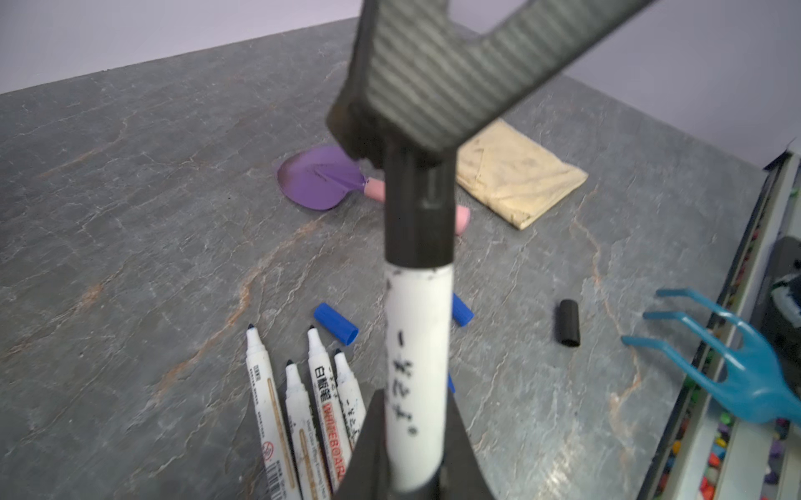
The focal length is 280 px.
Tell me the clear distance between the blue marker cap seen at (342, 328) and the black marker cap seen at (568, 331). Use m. 0.155 m
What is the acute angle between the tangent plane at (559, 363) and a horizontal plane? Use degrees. 0 deg
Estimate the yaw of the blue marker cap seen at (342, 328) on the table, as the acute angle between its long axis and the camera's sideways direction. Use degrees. 35 deg
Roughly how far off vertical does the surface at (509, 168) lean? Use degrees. 85 deg
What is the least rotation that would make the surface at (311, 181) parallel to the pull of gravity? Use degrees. 58 deg
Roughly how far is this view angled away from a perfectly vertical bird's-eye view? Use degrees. 36 deg
